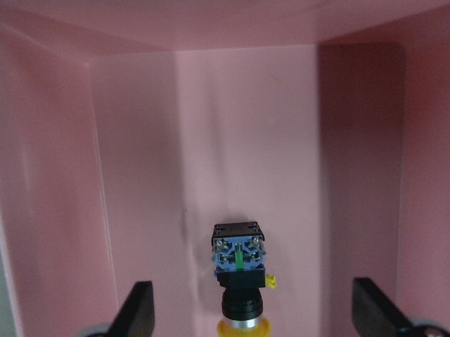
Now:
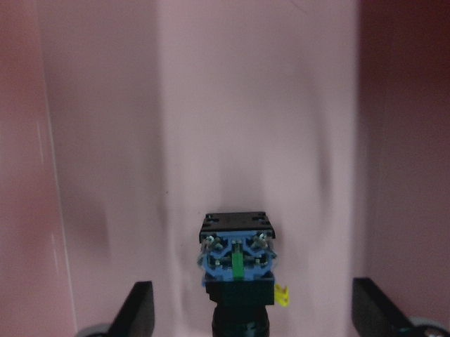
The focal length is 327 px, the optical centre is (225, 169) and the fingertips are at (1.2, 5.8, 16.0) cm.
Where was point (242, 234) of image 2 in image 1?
[241, 238]
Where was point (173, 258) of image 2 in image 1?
[191, 257]
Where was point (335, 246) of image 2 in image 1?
[309, 244]
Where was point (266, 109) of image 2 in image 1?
[256, 149]
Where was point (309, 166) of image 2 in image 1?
[288, 188]
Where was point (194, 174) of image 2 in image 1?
[205, 196]
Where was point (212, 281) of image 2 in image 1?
[221, 272]
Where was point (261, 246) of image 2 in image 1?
[255, 246]
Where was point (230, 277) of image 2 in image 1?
[234, 269]
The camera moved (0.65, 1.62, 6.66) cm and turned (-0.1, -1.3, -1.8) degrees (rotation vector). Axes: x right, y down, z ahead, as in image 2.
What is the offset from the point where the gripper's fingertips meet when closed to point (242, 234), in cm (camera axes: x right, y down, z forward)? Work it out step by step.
In image 1: (241, 238)
Lens distortion: small
With the camera's turn undone = (241, 238) rotated by (0.1, 1.3, 1.8) degrees = (246, 238)
Shift in x = 246 - 242 = 4 px, too small to triangulate
Estimated depth ~ 14.9 cm
Right of the camera = (x - centre x) * depth / focal length = (242 - 225) * 14.9 / 327 = 0.8 cm
Down from the camera = (y - centre y) * depth / focal length = (234 - 169) * 14.9 / 327 = 3.0 cm
Offset = (right, down, depth) - fingertips = (0.8, 3.0, 14.9) - (1.2, 5.8, 16.0) = (-0.4, -2.8, -1.1) cm
Is that point where the fingertips would close? no
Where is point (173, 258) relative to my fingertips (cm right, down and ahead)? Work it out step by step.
In image 1: (191, 257)
Lens distortion: small
With the camera's turn undone = (191, 257) rotated by (0.1, 1.3, 1.8) degrees = (196, 255)
Shift in x = 196 - 173 = 23 px
Pixels from centre = 196 - 225 = -29 px
Depth = (focal length * move right - pixels from centre * move ahead) / shift = (327 * 0.65 - (-29) * 6.66) / 23 = (212.55 - (-193.14)) / 23 = 405.69 / 23 = 17.6 cm
Right of the camera = (x - centre x) * depth / focal length = (173 - 225) * 17.6 / 327 = -2.8 cm
Down from the camera = (y - centre y) * depth / focal length = (258 - 169) * 17.6 / 327 = 4.8 cm
Offset = (right, down, depth) - fingertips = (-2.8, 4.8, 17.6) - (1.2, 5.8, 16.0) = (-4.0, -1.0, 1.6) cm
Is that point where the fingertips would close? no
